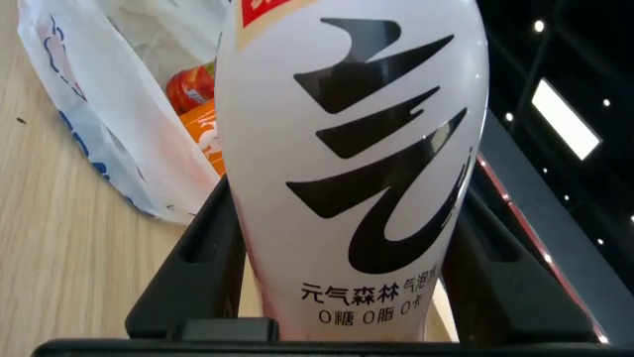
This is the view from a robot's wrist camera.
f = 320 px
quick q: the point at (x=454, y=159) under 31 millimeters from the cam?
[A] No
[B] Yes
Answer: [A] No
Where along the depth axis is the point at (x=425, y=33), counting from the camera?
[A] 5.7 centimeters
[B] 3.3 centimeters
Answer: [A] 5.7 centimeters
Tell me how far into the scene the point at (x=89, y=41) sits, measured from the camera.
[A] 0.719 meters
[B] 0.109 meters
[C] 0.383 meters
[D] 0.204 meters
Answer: [D] 0.204 meters
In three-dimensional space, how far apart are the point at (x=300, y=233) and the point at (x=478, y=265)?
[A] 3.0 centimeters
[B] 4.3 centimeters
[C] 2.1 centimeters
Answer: [B] 4.3 centimeters
